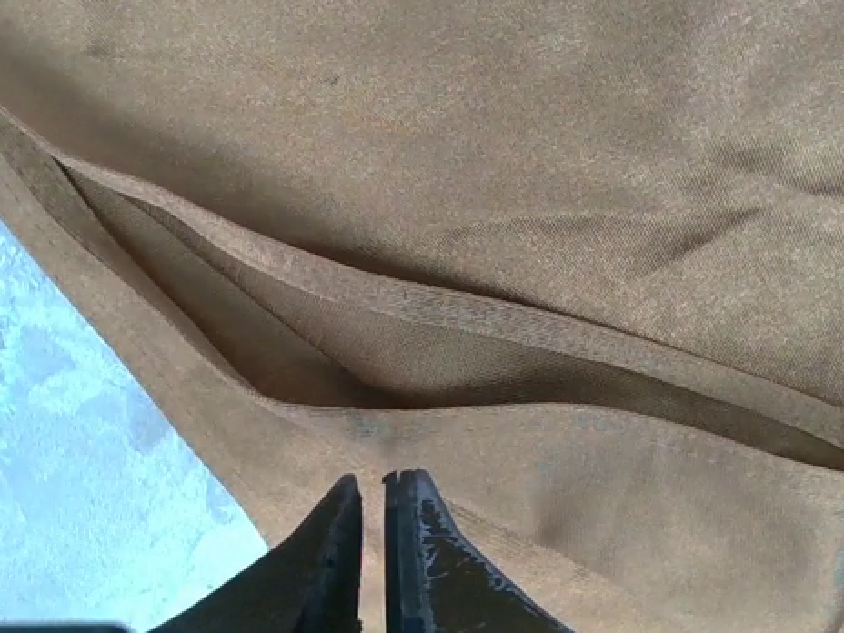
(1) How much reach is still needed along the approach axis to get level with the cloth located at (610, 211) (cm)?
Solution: 5.0cm
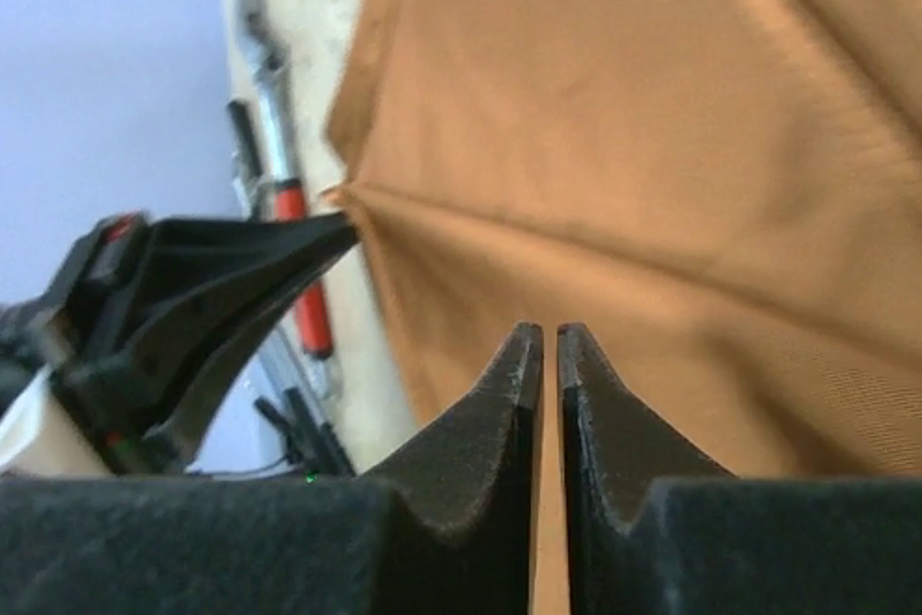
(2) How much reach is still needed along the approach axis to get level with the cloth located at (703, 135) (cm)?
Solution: 4.1cm
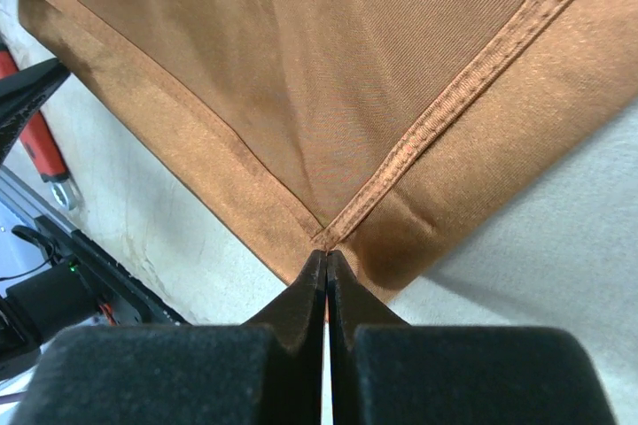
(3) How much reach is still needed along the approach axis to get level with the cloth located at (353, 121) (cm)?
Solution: 2.5cm
